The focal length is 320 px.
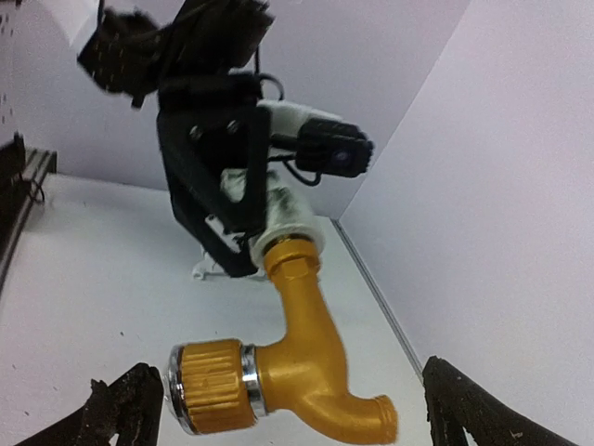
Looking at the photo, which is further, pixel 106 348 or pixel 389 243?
pixel 389 243

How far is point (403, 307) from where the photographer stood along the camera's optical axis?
26.22 inches

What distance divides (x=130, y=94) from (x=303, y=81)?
0.456m

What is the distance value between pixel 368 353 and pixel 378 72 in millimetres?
592

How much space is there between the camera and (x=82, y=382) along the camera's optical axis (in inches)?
11.97

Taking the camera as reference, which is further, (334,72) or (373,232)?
(373,232)

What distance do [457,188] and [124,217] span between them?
2.166ft

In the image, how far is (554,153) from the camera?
0.414 meters

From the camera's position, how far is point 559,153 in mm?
405

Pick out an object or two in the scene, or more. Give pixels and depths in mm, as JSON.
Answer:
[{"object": "white pipe fitting", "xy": [279, 209], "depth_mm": 158}, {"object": "spout", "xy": [376, 430], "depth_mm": 96}]

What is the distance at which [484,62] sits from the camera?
542mm

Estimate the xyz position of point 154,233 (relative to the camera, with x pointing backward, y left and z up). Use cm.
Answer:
(-56.3, 25.4, -1.9)

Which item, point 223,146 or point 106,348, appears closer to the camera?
point 223,146

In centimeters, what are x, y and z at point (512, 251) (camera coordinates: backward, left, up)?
(-47.1, -39.3, -4.9)

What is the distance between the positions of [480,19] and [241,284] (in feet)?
2.563

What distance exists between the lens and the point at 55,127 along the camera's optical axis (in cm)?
50.5

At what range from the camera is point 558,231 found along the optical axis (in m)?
0.400

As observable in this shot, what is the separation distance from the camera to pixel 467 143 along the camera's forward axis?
22.80 inches
